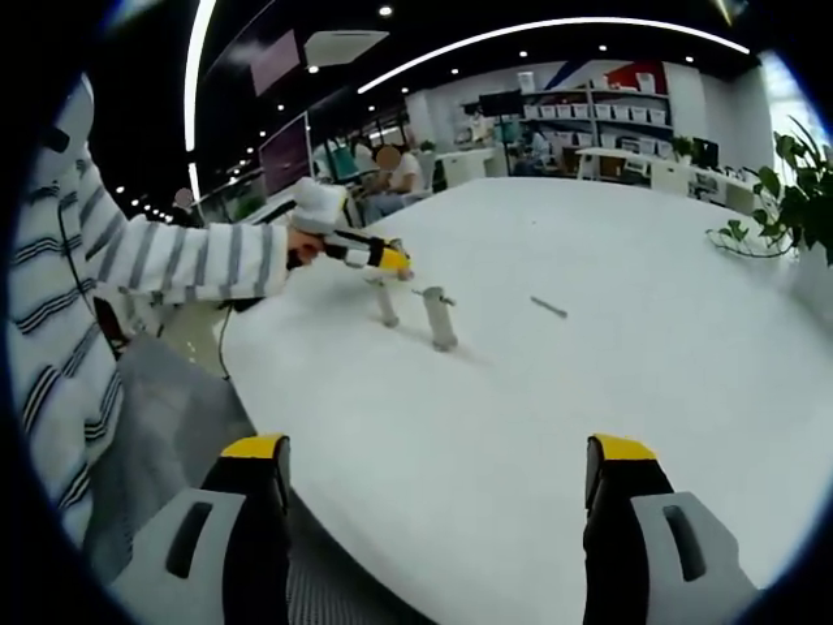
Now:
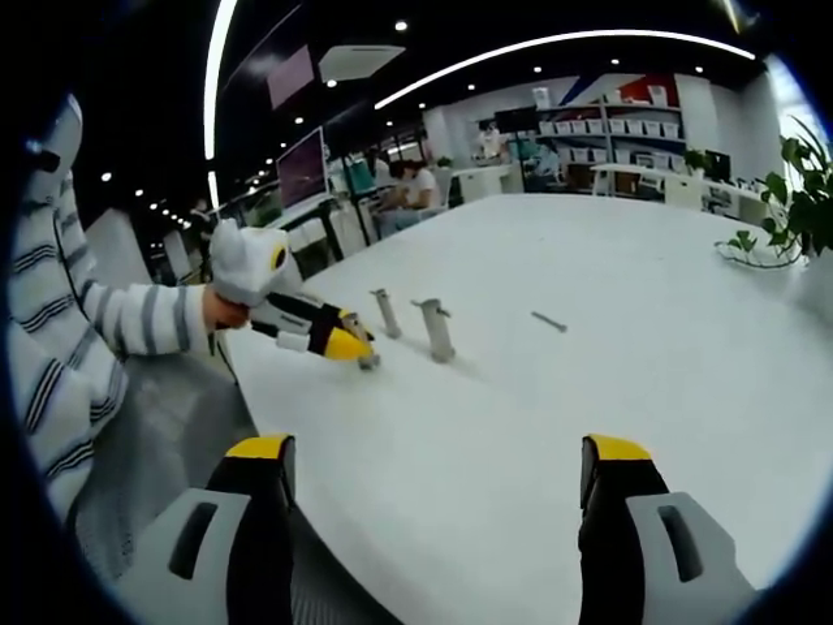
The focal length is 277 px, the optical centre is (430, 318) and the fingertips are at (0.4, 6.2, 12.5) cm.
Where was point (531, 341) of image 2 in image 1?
[531, 327]
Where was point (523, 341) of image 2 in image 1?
[523, 328]
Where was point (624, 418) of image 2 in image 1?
[622, 408]
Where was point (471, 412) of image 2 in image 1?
[477, 401]
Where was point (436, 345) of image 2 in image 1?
[438, 334]
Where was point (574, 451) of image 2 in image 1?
[577, 448]
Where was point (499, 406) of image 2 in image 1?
[504, 396]
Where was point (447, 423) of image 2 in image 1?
[453, 414]
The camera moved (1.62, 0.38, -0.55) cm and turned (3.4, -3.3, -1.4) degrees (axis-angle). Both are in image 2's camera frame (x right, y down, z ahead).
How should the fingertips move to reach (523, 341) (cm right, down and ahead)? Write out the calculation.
Same point in image 1: (523, 328)
Lens distortion: small
Without the rotation = (523, 328) rotated by (-3.4, 3.3, 1.4) degrees = (541, 347)
Shift in x = 541 − 523 = 18 px
Pixels from centre = 541 − 430 = 111 px
Depth = (focal length × move right − pixels from centre × move ahead) / shift = (277 × 1.62 − 111 × (-0.55)) / 18 = (448.74 − (-61.05)) / 18 = 509.79 / 18 = 28.3 cm
Right of the camera ≈ 10.0 cm
Down from the camera ≈ 2.5 cm
Offset = (right, down, depth) − fingertips = (10.0, 2.5, 28.3) − (0.4, 6.2, 12.5) = (9.6, -3.7, 15.8) cm
Between the fingers? no
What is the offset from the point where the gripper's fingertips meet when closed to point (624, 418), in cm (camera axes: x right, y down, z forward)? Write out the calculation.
Same point in image 1: (622, 408)
Lens distortion: too large to triangulate
Depth by eye ≈ 16.6 cm
Right of the camera ≈ 15.1 cm
Down from the camera ≈ 7.8 cm
Offset = (right, down, depth) − fingertips = (15.1, 7.8, 16.6) − (0.4, 6.2, 12.5) = (14.7, 1.6, 4.1) cm
Between the fingers? no
